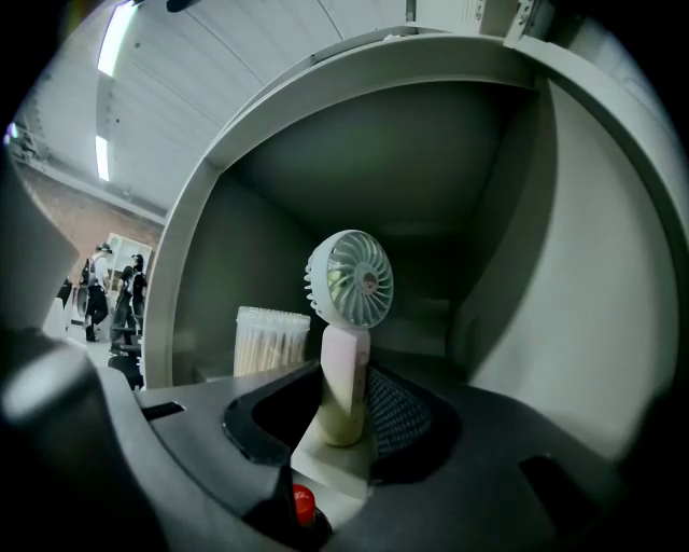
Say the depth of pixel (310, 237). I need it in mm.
I'd estimate 315 mm.
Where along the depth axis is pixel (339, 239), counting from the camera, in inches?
That's 3.7 in.
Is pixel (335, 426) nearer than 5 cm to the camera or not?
No
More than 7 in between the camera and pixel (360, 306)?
No
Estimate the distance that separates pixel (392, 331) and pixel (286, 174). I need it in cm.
About 37.6 cm apart.
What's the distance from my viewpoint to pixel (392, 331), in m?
Approximately 0.380 m.
